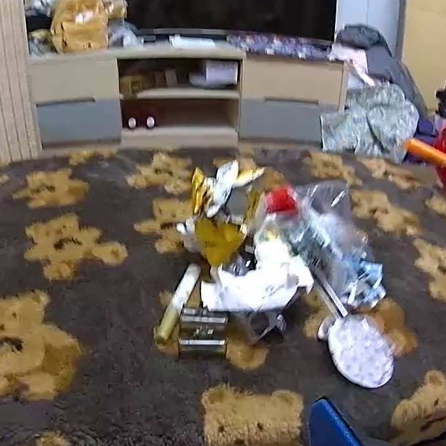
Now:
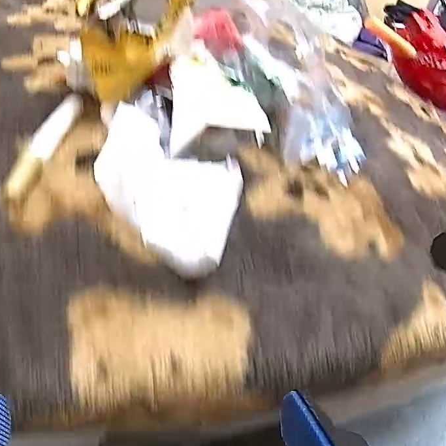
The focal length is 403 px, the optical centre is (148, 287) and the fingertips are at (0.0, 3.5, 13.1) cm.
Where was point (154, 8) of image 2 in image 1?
[240, 205]
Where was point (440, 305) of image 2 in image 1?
[440, 383]
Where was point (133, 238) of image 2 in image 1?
[236, 354]
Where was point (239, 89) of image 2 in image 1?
[295, 258]
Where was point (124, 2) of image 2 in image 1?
[221, 204]
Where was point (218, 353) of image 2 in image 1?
[283, 419]
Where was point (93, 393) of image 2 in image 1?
[216, 441]
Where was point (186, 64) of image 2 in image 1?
[263, 234]
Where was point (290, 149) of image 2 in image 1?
[334, 288]
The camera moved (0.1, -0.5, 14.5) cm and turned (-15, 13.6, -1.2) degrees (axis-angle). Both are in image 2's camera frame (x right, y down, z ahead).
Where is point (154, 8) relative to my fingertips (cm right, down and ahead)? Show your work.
Same point in image 1: (240, 205)
Lens distortion: too large to triangulate
Depth by eye ≈ 19.6 cm
Right of the camera ≈ 0.4 cm
Down from the camera ≈ -16.4 cm
Offset = (right, down, depth) - fingertips = (0.4, -16.4, 19.6) - (0.0, 3.5, 13.1) = (0.4, -19.9, 6.5) cm
Between the fingers? no
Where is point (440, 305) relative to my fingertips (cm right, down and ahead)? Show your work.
Same point in image 1: (440, 383)
Lens distortion: too large to triangulate
Depth by eye ≈ 20.4 cm
Right of the camera ≈ 18.3 cm
Down from the camera ≈ 1.1 cm
Offset = (right, down, depth) - fingertips = (18.3, 1.1, 20.4) - (0.0, 3.5, 13.1) = (18.3, -2.4, 7.3) cm
Between the fingers? no
